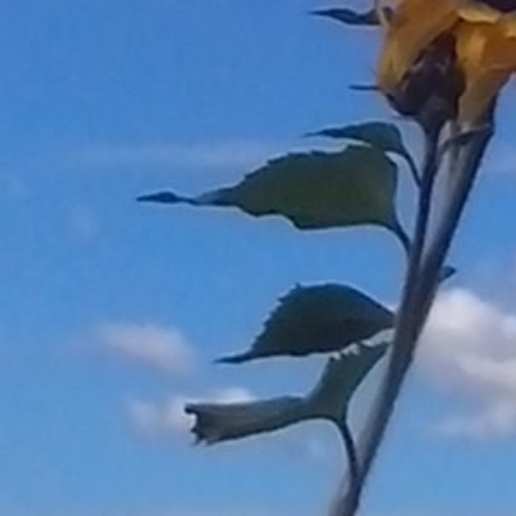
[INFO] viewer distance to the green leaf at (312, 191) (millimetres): 965
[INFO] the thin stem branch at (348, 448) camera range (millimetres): 915
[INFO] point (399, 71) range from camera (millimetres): 892
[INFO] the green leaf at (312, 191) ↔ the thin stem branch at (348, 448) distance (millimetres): 111
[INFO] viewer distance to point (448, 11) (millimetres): 917
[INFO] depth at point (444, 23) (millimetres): 912
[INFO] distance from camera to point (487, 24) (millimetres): 907
